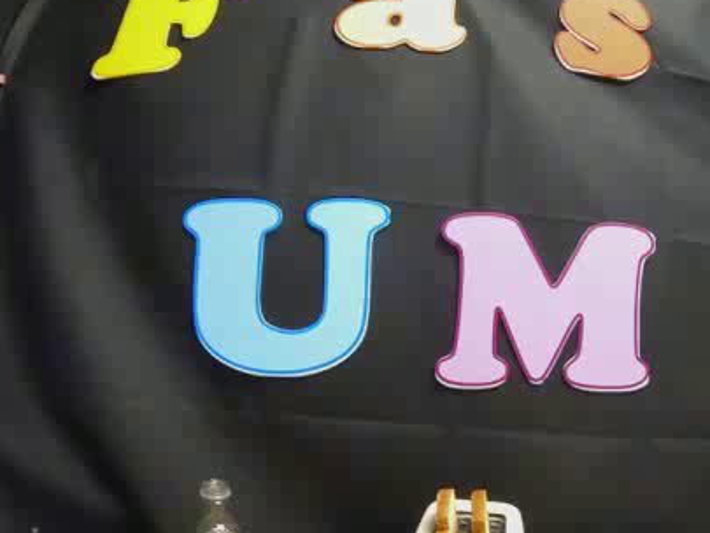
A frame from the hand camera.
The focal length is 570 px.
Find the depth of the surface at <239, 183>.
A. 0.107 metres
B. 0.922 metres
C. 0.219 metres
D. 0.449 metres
B. 0.922 metres
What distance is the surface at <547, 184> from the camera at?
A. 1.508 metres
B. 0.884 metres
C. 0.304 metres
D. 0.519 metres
B. 0.884 metres
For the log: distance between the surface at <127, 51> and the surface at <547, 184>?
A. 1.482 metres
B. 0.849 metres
B. 0.849 metres
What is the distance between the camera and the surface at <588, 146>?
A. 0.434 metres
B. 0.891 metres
B. 0.891 metres
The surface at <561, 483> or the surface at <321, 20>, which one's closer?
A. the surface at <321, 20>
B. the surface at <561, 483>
B. the surface at <561, 483>
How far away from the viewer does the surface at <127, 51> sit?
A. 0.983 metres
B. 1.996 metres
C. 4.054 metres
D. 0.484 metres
A. 0.983 metres
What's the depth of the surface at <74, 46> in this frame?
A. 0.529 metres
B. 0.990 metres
B. 0.990 metres
